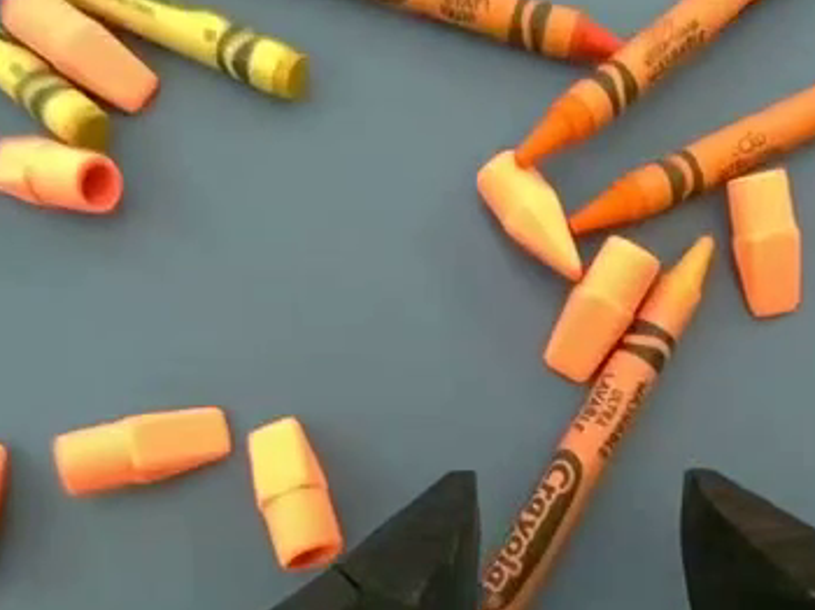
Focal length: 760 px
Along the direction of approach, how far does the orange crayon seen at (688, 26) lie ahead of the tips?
Approximately 5.5 cm.

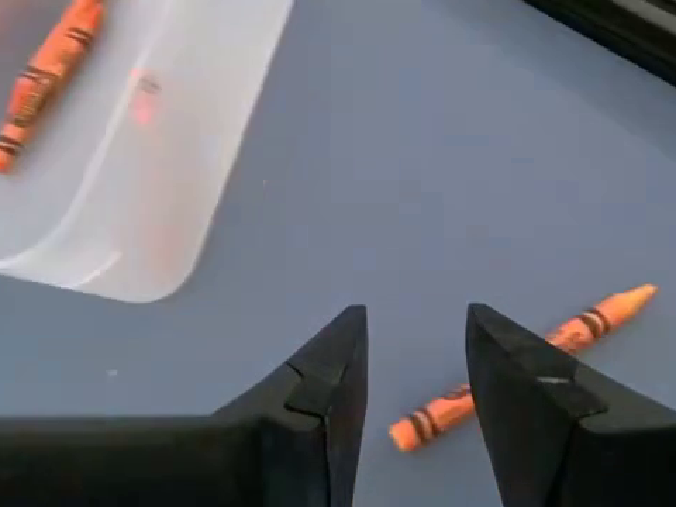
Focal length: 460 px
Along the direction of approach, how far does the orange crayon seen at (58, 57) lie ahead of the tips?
Approximately 13.3 cm.

